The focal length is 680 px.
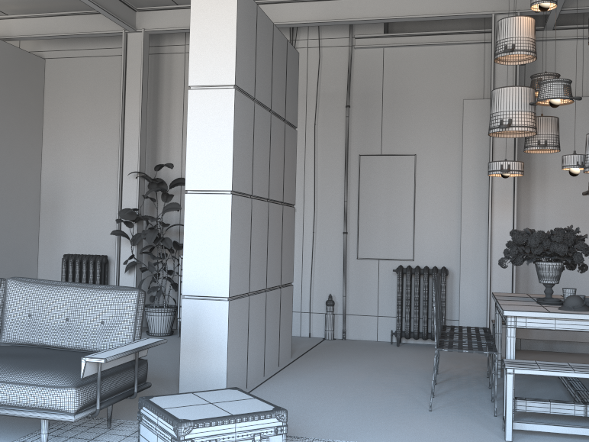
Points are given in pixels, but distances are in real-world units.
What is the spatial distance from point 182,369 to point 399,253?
395 centimetres

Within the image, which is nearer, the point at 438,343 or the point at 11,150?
the point at 438,343

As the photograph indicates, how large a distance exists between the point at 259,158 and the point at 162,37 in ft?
14.0

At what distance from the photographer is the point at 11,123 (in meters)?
9.10

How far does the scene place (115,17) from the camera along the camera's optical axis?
817 cm

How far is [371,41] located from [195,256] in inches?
180

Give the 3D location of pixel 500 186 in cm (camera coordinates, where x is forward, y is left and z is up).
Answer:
(761, -232, 39)

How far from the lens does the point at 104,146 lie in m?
9.52

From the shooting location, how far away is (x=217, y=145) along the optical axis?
5.25m

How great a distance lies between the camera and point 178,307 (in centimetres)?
844

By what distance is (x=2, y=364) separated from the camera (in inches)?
154

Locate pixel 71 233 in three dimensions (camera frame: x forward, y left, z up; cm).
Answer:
(960, 315, -17)

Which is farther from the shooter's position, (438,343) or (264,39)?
(264,39)

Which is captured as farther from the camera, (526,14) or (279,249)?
(526,14)

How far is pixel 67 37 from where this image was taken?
29.7 ft

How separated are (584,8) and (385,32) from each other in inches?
95.9

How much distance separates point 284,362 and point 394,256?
233 centimetres

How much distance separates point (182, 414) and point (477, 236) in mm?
5347

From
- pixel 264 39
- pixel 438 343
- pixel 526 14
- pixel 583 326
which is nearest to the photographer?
pixel 583 326

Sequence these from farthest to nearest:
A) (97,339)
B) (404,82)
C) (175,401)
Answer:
(404,82) → (97,339) → (175,401)

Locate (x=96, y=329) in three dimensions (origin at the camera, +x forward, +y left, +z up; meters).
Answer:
(4.37, 1.28, -0.70)

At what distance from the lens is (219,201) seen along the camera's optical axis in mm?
5236

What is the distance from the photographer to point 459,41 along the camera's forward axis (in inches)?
327
